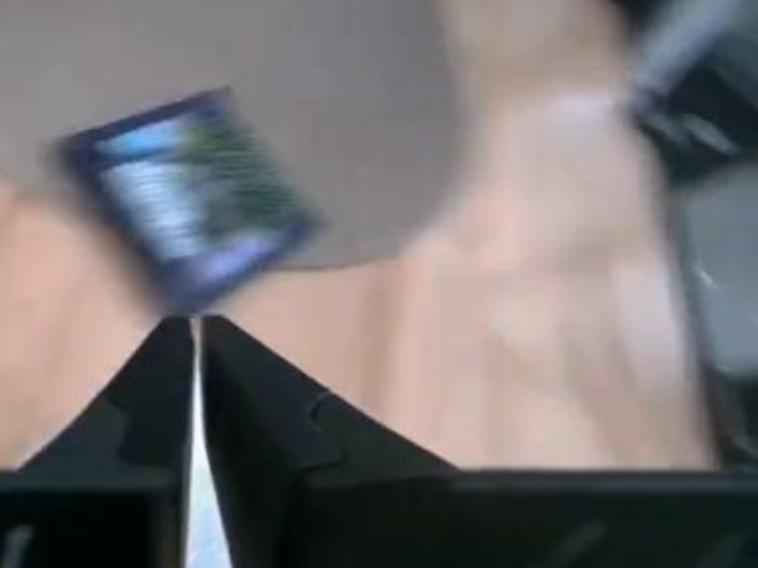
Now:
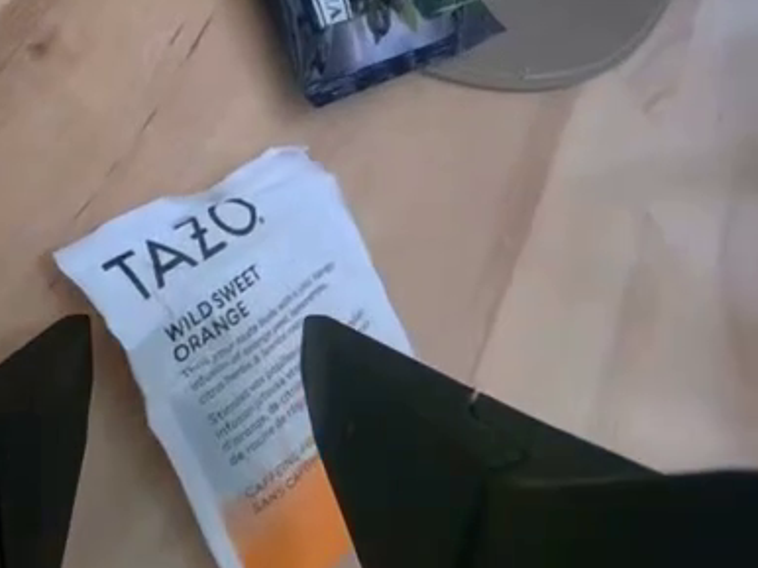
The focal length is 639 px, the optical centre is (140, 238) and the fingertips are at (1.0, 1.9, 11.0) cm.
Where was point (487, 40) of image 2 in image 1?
[319, 233]
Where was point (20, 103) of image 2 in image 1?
out of view
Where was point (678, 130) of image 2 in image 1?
[503, 259]
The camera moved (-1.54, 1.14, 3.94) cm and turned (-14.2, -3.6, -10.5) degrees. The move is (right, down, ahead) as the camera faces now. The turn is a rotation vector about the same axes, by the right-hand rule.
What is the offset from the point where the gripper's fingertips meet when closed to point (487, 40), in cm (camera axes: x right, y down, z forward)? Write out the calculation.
Same point in image 1: (319, 233)
Lens distortion: small
Corrected for the turn = (319, 233) rotated by (14.2, 3.6, 10.5) degrees = (381, 109)
Disparity in x = 381 - 487 = -106 px
Pixels from centre = 381 - 140 = 241 px
Depth = (focal length × move right - pixels from centre × move ahead) / disparity = (639 × (-1.54) - 241 × 3.94) / (-106) = (-984.06 - 949.54) / (-106) = -1933.6 / (-106) = 18.2 cm
Right of the camera = (x - centre x) × depth / focal length = (487 - 140) × 18.2 / 639 = 9.9 cm
Down from the camera = (y - centre y) × depth / focal length = (40 - 238) × 18.2 / 639 = -5.6 cm
Offset = (right, down, depth) - fingertips = (9.9, -5.6, 18.2) - (1.0, 1.9, 11.0) = (8.9, -7.5, 7.2) cm
Between the fingers? no
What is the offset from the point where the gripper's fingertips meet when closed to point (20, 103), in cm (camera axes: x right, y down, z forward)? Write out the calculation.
Same point in image 1: out of view, so can't triangulate
Depth ≈ 11.2 cm
Right of the camera = (x - centre x) × depth / focal length = (20 - 140) × 11.2 / 639 = -2.1 cm
Down from the camera = (y - centre y) × depth / focal length = (103 - 238) × 11.2 / 639 = -2.4 cm
Offset = (right, down, depth) - fingertips = (-2.1, -2.4, 11.2) - (1.0, 1.9, 11.0) = (-3.1, -4.3, 0.2) cm
Between the fingers? no
